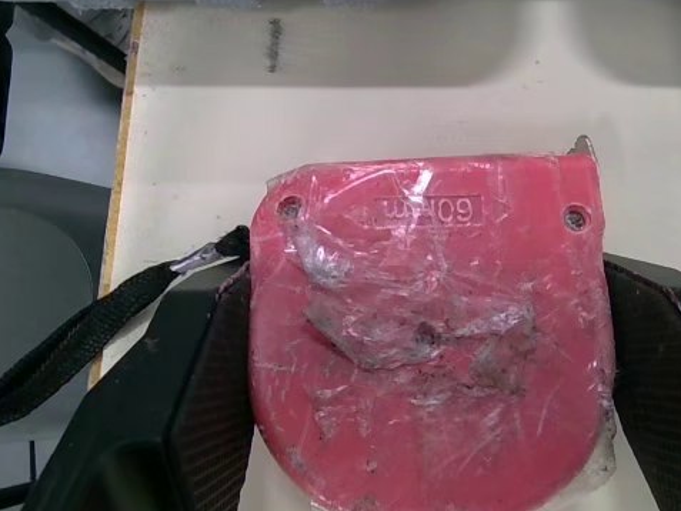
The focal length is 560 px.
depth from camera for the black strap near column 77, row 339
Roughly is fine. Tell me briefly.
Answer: 103 mm or so.
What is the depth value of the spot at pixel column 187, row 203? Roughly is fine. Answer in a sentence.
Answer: The spot at pixel column 187, row 203 sits about 107 mm away.
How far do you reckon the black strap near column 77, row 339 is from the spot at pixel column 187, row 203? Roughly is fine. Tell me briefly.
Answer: Just about 31 mm.
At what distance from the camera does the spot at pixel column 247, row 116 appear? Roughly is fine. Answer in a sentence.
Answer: The spot at pixel column 247, row 116 sits about 108 mm away.
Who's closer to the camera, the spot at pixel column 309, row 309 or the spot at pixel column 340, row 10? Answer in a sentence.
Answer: The spot at pixel column 309, row 309 is the nearer one.
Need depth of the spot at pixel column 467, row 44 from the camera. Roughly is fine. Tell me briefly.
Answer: Close to 105 mm.
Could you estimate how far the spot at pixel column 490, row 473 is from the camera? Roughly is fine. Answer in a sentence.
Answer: The camera is 78 mm from the spot at pixel column 490, row 473.
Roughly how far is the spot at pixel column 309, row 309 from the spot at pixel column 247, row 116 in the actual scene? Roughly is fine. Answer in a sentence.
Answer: I get 44 mm.
